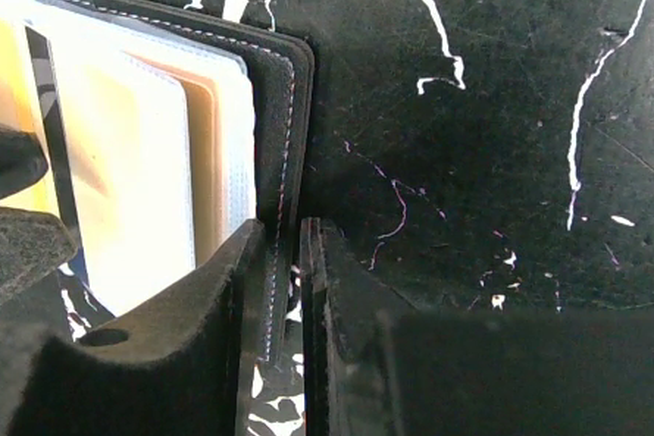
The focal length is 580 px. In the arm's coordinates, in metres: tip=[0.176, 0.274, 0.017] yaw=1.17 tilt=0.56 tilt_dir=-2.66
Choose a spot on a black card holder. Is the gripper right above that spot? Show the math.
Black card holder: at (278, 62)
Spot straight below the gripper: (283, 228)
Gap right in the picture ≈ -0.001 m
Gap up in the picture ≈ 0.045 m
Picture right, in the arm's axes = (cos(yaw), sin(yaw)) = (cos(1.17), sin(1.17)) = (0.390, 0.921)
Picture up, in the arm's axes = (-sin(yaw), cos(yaw)) = (-0.921, 0.390)
Move = gap right * picture right + gap up * picture up = -0.001 * (0.390, 0.921) + 0.045 * (-0.921, 0.390) = (-0.042, 0.017) m
Goal = tip + move = (0.176, 0.274) + (-0.042, 0.017) = (0.134, 0.291) m
Length of the move = sqrt((-0.042)^2 + 0.017^2) = 0.045 m
Lined up (within 0.02 m)? 0.045 >= 0.02, so no
